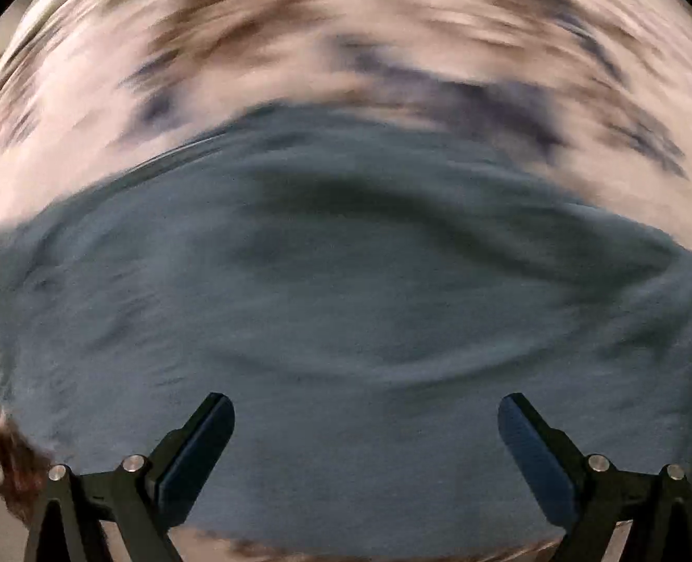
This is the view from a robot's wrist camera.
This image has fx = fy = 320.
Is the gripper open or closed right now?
Open
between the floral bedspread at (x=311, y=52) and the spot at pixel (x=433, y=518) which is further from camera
floral bedspread at (x=311, y=52)
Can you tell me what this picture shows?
A blurry view from above of a dark grey-blue cloth lying on a pinkish, patterned fabric, with two gripper fingers at the bottom of the view.
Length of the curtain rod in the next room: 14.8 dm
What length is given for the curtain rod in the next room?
14.8 dm
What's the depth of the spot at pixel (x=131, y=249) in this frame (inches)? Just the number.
11.2
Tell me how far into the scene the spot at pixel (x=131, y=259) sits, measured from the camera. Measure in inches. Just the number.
11.2
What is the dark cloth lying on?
A pinkish patterned fabric
